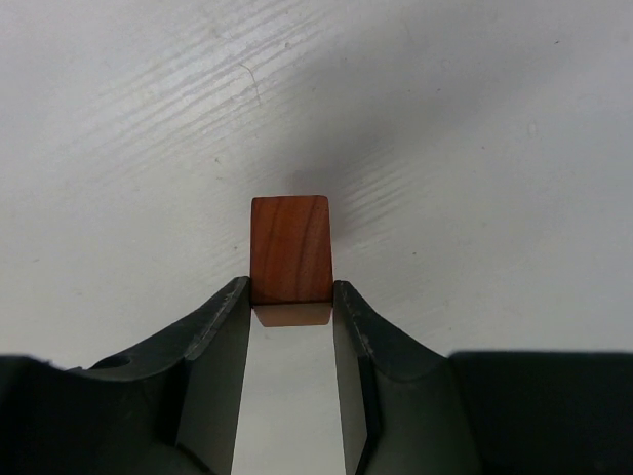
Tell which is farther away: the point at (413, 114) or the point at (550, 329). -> point at (550, 329)
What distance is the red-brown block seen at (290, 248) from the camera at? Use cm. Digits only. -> 14.5
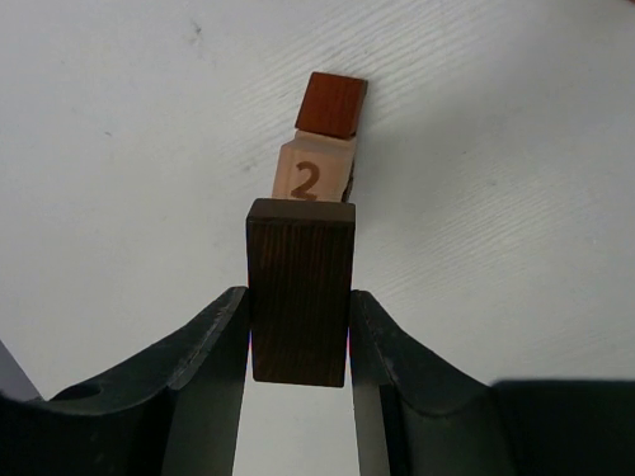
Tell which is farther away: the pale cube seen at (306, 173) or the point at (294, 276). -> pale cube seen at (306, 173)
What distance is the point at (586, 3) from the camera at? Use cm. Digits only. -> 26.7
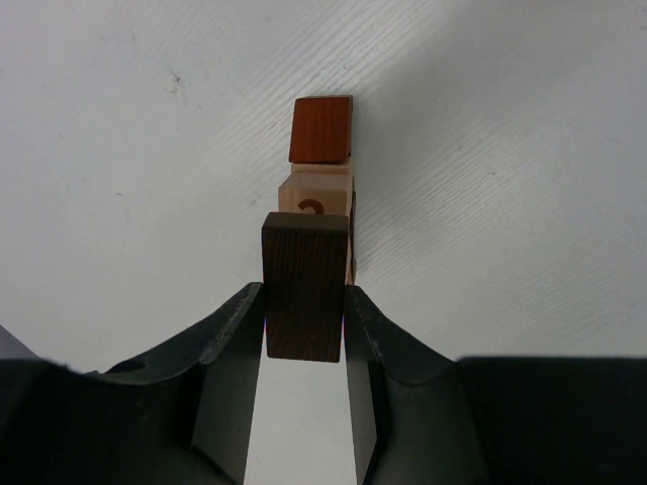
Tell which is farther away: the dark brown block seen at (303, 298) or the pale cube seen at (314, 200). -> pale cube
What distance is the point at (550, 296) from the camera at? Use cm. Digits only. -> 26.8
